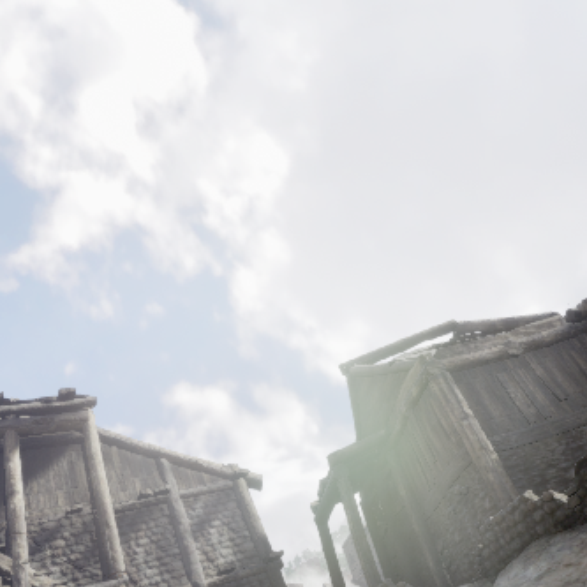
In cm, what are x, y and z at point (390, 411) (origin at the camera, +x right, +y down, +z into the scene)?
(319, 400, 1951)

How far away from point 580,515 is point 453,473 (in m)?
6.84

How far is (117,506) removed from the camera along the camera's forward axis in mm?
17849

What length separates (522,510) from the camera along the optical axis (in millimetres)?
10200

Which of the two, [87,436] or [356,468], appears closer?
[87,436]

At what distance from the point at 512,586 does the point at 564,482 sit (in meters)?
5.88

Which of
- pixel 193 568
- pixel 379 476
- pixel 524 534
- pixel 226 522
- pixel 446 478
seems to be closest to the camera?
pixel 524 534

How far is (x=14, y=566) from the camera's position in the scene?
13848 millimetres

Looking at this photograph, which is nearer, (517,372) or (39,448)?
(517,372)

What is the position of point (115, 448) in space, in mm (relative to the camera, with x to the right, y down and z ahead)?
(-6228, 5370, 19256)

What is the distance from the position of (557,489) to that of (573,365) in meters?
4.04

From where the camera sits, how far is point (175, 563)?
57.1ft

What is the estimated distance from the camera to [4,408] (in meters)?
16.3

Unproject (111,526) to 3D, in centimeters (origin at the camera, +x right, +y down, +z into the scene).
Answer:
(-504, 639, 1534)

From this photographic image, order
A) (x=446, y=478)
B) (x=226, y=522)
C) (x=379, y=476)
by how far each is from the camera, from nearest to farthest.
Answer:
(x=446, y=478) → (x=226, y=522) → (x=379, y=476)

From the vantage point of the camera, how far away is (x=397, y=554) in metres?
20.6

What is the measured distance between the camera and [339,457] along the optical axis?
19.1 m

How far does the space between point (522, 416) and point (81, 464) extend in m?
13.6

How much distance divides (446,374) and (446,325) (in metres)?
7.14

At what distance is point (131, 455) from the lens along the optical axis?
19.3 meters

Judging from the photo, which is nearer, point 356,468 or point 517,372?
point 517,372

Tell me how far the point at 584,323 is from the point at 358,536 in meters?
9.39

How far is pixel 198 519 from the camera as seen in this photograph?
18618 millimetres
